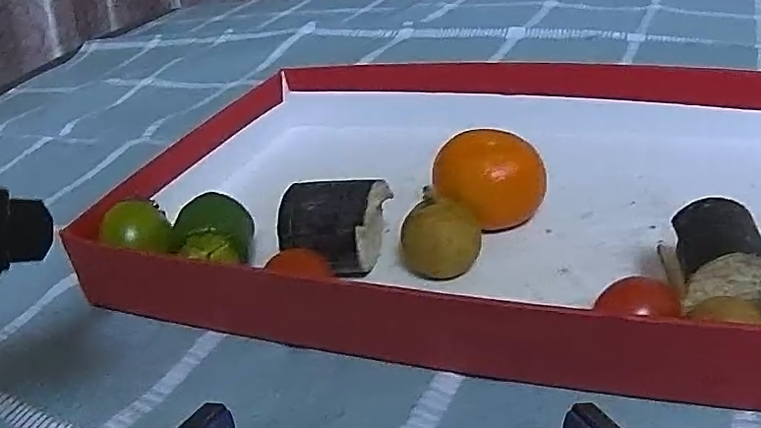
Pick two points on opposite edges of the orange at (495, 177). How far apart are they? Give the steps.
Physical span ≈ 4.3 cm
Endpoints: (449, 140), (536, 211)
Span in the image = √((536 − 449)² + (211 − 140)²) = 112 px
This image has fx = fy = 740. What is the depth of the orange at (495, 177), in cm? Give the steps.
Distance = focal length × physical span ÷ span in the image = 740 × 4.3 ÷ 112 = 28.4 cm
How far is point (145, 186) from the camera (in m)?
0.31
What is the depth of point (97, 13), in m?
1.05
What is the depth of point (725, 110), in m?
0.32
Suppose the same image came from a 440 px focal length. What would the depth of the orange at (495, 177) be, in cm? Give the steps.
Distance = focal length × physical span ÷ span in the image = 440 × 4.3 ÷ 112 = 16.9 cm
